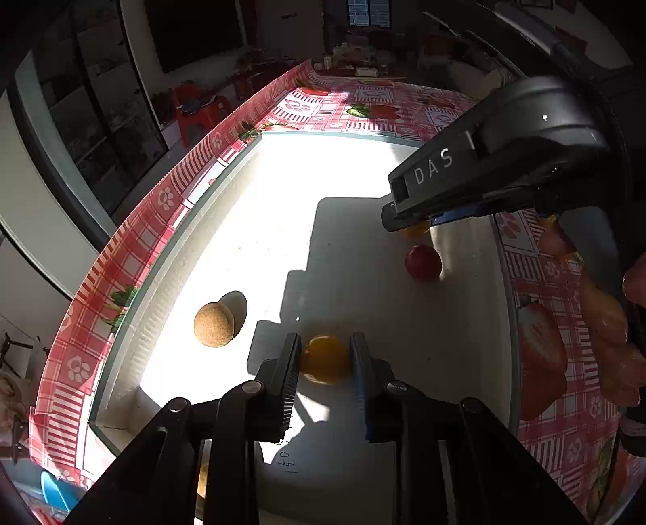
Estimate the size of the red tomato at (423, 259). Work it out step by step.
Actual size ≈ 2.1 cm
Edges: (423, 244), (423, 280)
Size in pixels = 280 − 244 = 36 px
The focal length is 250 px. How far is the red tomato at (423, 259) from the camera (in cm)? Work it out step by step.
Depth = focal length × actual size ÷ size in pixels = 250 × 2.1 ÷ 36 = 14.6 cm
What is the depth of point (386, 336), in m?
0.132
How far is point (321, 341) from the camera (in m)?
0.113
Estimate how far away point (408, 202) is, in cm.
8.1
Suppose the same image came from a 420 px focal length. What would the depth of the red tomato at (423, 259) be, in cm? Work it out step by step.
Depth = focal length × actual size ÷ size in pixels = 420 × 2.1 ÷ 36 = 24.5 cm
